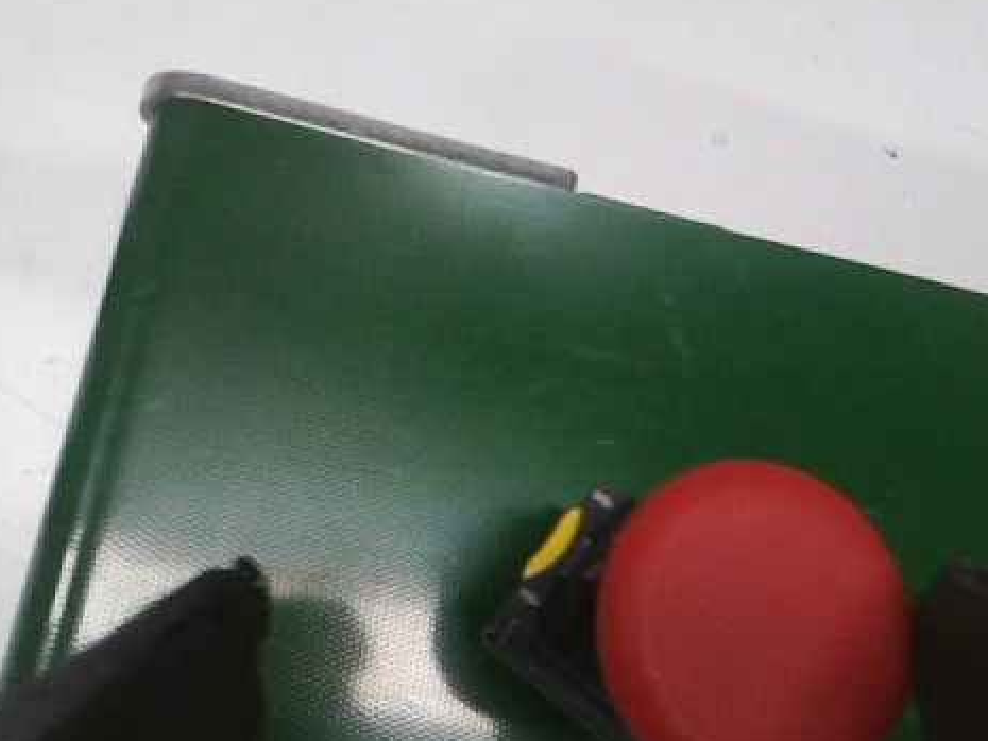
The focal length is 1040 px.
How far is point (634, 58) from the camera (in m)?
0.30
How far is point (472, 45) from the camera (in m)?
0.28
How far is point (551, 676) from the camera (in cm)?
15.3
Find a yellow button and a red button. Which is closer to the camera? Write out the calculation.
Yellow button: pixel (566, 529), depth ≈ 15.6 cm
Red button: pixel (755, 635), depth ≈ 12.0 cm
Compare the depths: 12.0 < 15.6
Answer: red button
